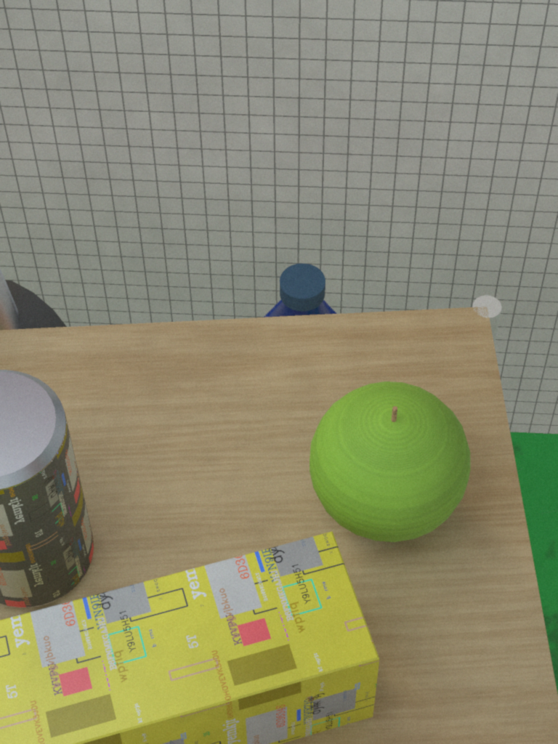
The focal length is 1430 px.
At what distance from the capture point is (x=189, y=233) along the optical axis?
1440 mm

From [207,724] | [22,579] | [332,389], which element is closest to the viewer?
[207,724]

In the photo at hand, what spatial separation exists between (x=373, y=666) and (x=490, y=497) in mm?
155

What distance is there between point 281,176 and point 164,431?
0.62 meters

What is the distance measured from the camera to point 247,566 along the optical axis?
0.66 meters

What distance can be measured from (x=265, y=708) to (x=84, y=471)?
19.1cm

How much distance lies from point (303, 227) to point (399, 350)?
2.026ft

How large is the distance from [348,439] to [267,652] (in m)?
0.12

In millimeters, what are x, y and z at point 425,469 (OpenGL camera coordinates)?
(71, -47, -694)

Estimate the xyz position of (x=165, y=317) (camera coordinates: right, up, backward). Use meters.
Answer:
(-0.124, 0.060, -1.554)

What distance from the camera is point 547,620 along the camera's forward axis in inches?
40.37

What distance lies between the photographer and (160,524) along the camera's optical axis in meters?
0.76

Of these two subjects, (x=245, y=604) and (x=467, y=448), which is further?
(x=467, y=448)

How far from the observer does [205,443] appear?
78.4 centimetres

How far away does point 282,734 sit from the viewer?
0.67m

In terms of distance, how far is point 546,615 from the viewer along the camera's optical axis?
1.03m

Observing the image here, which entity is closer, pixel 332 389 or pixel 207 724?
pixel 207 724

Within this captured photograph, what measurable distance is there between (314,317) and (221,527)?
149mm

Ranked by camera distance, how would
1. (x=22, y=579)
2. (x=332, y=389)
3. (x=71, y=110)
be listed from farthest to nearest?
1. (x=71, y=110)
2. (x=332, y=389)
3. (x=22, y=579)

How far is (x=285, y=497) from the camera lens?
764mm

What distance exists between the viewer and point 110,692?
0.63 metres

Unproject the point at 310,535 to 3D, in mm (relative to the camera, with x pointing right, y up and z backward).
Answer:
(17, -86, -750)
